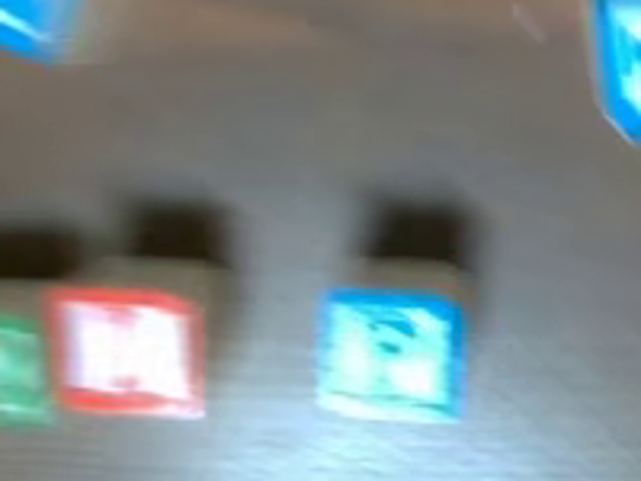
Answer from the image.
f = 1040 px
Input: please estimate depth for the spot at pixel (x=133, y=335)
Use centimeters.
Output: roughly 26 cm
Input: How far does the spot at pixel (x=309, y=8) lie from the point of view of this shot? Use centimeters.
Output: roughly 26 cm
Input: What is the depth value of the spot at pixel (x=277, y=357)? Use centimeters.
Output: roughly 28 cm
